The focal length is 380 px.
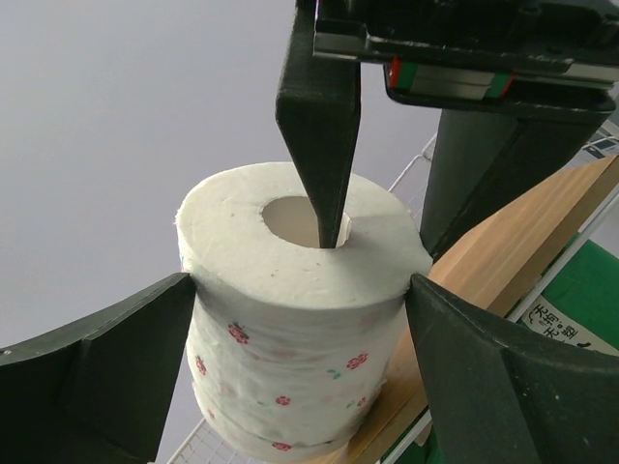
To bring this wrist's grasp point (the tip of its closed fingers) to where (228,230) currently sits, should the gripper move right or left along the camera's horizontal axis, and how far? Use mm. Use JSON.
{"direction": "left", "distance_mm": 26}

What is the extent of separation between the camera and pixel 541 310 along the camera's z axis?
223 millimetres

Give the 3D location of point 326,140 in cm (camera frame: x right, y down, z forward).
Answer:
(0.4, -2.7, 10.6)

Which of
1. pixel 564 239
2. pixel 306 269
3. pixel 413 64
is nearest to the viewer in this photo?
pixel 413 64

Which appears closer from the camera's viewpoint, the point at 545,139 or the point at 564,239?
the point at 545,139

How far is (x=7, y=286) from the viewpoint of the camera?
63.6 cm

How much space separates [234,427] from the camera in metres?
0.168

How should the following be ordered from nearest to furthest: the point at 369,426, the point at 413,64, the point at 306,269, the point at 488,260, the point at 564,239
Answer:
the point at 413,64 < the point at 306,269 < the point at 564,239 < the point at 369,426 < the point at 488,260

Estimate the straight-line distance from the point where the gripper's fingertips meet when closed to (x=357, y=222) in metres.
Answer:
0.037

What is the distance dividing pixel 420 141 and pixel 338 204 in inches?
20.73

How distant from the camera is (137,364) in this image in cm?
10.2

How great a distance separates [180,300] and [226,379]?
0.141 ft

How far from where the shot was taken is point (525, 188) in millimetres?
117

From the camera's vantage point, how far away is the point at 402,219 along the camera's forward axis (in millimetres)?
167

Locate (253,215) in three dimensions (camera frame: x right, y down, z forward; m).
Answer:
(-0.024, -0.009, 0.156)

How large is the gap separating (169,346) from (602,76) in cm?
14.2

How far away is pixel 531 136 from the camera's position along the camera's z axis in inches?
3.97

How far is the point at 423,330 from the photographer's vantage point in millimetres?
125

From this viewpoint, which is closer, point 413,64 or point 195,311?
point 413,64

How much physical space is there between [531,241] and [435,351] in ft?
0.334

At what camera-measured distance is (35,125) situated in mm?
605

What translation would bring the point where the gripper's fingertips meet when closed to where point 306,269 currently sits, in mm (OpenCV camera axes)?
(4, -7, -15)

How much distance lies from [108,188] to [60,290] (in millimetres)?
197

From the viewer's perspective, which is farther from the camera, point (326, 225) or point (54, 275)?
point (54, 275)

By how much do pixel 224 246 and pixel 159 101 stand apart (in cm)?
56.8

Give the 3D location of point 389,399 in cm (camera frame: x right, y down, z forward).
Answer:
(3.9, 8.3, 19.2)

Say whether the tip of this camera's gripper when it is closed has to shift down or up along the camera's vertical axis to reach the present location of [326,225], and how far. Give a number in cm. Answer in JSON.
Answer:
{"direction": "up", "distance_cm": 2.3}
